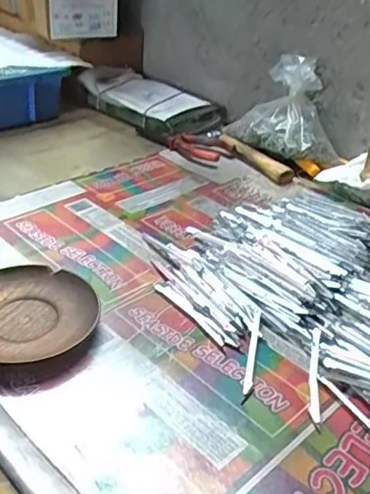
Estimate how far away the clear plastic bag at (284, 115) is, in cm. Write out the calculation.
Edges: (225, 128), (345, 161)
Actual size ~ 16.1 cm
Apparent size = sqrt((345 - 225)**2 + (161 - 128)**2) = 124 px
Focal length ~ 540 px
Depth = focal length * actual size / apparent size = 540 * 16.1 / 124 = 70.1 cm
